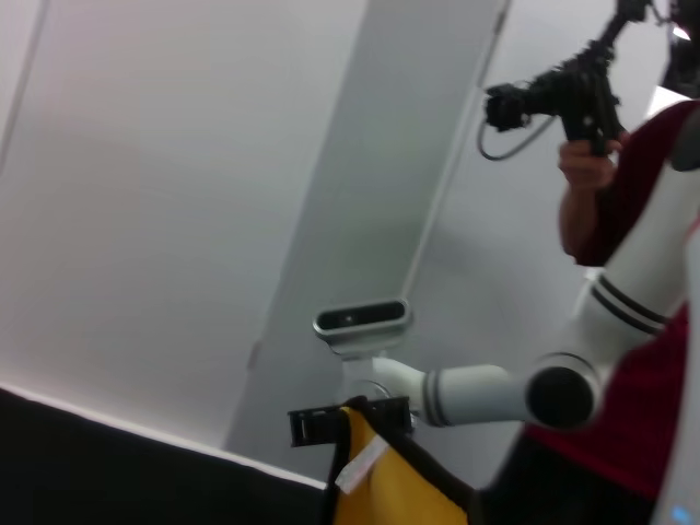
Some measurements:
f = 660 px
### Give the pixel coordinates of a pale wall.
(198, 197)

